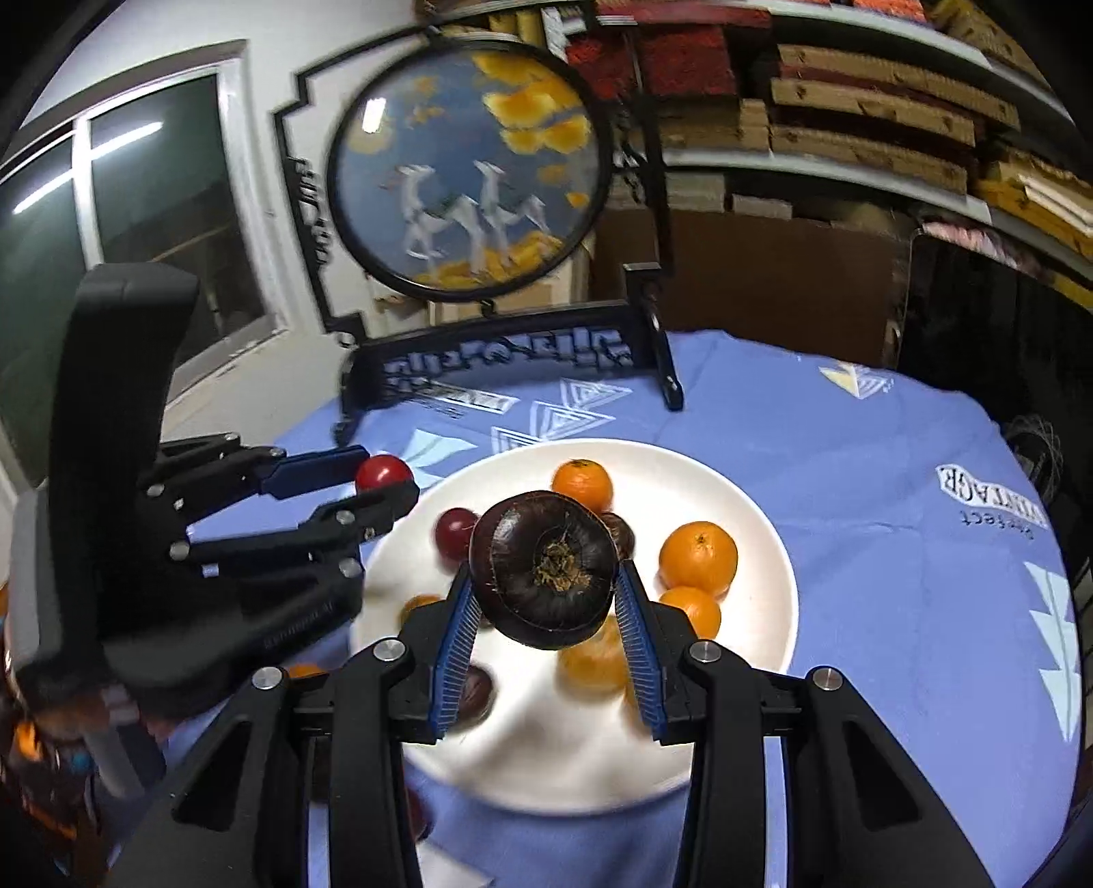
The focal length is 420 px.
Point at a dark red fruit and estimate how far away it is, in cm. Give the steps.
Pixel: (455, 533)
Edges: (446, 558), (460, 507)
Span in pixels = √((460 − 446)² + (558 − 507)²) = 53 px
True span ≈ 3.4 cm
Depth = focal length × true span / span in pixels = 420 × 3.4 / 53 = 26.9 cm
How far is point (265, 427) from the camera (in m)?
1.134
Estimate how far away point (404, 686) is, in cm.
6.9
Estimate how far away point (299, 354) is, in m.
1.176
